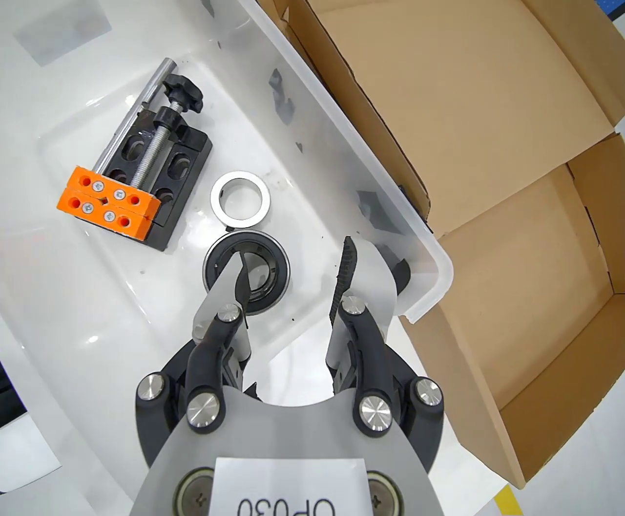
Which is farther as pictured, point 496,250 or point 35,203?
point 496,250

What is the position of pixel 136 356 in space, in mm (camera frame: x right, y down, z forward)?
(-132, 86, 192)

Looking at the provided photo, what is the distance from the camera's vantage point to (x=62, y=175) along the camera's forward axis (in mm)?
195

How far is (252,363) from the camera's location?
8.03 inches

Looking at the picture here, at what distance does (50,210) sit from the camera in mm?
191

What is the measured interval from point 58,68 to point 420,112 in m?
0.32

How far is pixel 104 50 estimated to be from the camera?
203 millimetres

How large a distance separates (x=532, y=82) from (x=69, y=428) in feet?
1.74

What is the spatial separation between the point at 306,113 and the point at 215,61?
132mm

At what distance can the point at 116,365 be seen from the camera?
0.621 feet

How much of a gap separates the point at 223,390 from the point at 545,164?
299mm

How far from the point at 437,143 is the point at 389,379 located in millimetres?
187

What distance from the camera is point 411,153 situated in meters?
0.18

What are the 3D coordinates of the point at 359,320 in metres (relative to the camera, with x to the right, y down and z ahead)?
(0.022, 0.025, 0.085)

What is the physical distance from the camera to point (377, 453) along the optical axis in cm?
5.2

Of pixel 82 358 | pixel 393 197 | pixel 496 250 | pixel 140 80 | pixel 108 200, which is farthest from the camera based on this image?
pixel 496 250

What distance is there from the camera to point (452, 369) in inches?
7.13

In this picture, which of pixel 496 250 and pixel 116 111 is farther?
pixel 496 250

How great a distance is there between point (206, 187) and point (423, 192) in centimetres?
17.4

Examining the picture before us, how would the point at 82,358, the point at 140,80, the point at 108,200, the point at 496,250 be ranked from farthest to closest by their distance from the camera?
the point at 496,250 → the point at 140,80 → the point at 82,358 → the point at 108,200

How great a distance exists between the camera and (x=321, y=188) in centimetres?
19.7

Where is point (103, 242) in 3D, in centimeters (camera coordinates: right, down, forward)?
(-16.2, -0.8, 19.5)

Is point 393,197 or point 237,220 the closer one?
point 393,197
